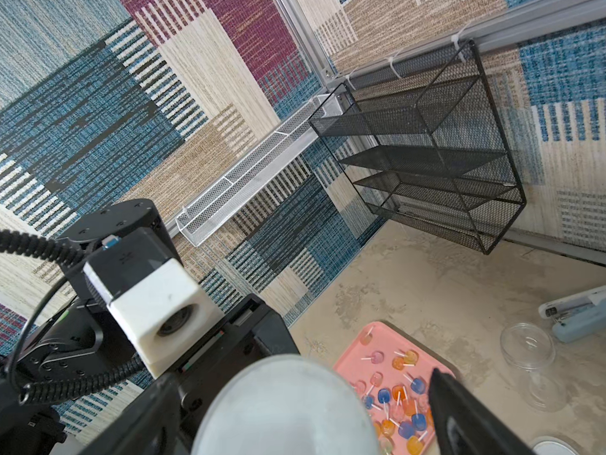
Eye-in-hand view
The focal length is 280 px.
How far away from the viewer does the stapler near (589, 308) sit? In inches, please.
It's about 15.7 in away.
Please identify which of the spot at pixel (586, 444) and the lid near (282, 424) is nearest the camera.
I'd say the lid near (282, 424).
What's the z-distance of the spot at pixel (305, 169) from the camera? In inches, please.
Close to 30.5 in.
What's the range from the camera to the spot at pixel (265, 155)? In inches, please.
About 26.4 in from the camera.
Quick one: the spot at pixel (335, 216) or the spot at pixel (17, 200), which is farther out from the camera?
It would be the spot at pixel (335, 216).
